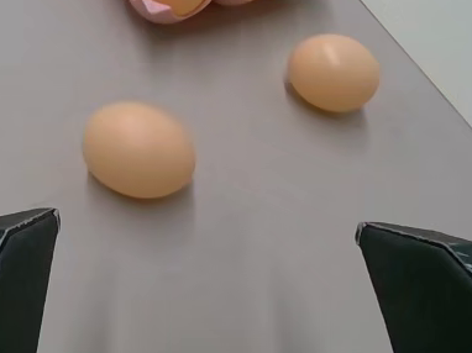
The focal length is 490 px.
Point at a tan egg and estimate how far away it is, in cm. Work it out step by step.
Pixel: (334, 72)
Edges: (288, 73), (379, 73)
Span in the image = 379 - 288 = 91 px
Real span ≈ 4.7 cm
Distance from the camera = focal length * real span / span in the image = 490 * 4.7 / 91 = 25.3 cm
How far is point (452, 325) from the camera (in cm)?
7.2
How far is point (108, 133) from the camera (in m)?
0.195
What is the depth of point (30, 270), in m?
0.082
